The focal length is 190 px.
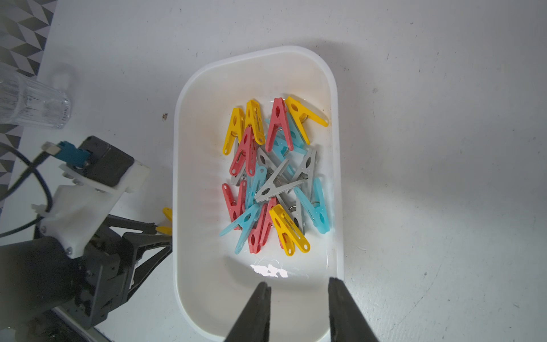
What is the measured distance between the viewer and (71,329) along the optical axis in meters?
0.29

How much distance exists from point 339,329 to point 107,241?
0.22 metres

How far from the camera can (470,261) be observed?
176 mm

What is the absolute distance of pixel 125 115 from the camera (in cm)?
28.2

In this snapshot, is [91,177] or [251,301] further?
[91,177]

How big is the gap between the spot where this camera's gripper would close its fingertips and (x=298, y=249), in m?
0.12

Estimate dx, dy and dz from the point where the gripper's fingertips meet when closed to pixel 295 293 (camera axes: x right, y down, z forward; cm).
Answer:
(1.5, 7.0, 11.4)

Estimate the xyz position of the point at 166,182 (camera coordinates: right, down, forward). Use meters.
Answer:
(-0.150, 0.010, 0.258)

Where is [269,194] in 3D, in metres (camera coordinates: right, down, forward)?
(-0.009, 0.020, 0.205)

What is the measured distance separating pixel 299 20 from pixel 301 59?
96 millimetres

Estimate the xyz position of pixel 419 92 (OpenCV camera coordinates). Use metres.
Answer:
(0.143, -0.077, 0.193)

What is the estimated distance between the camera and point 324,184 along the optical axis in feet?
0.67

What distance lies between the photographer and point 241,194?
0.721 feet

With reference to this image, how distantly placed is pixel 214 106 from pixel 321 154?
13.0 centimetres

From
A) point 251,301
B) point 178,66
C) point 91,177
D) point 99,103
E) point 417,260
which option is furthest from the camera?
point 99,103

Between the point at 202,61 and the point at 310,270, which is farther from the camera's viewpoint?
the point at 202,61

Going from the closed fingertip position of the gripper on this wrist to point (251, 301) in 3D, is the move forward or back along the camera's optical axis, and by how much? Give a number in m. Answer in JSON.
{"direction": "back", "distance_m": 0.019}

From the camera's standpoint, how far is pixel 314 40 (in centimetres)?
22.0

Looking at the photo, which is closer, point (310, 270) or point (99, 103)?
point (310, 270)

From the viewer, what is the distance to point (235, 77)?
19.4 cm

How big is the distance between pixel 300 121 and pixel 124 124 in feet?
0.86

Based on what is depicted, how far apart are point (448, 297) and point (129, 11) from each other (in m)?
0.53

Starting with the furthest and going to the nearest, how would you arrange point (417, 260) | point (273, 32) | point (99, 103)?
point (99, 103) → point (273, 32) → point (417, 260)

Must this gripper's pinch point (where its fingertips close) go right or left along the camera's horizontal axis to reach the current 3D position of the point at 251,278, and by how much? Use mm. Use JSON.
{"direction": "left", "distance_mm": 35}

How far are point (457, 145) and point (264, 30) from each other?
239 millimetres

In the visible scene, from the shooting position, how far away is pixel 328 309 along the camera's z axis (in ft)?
0.58

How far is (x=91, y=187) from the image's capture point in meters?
0.17
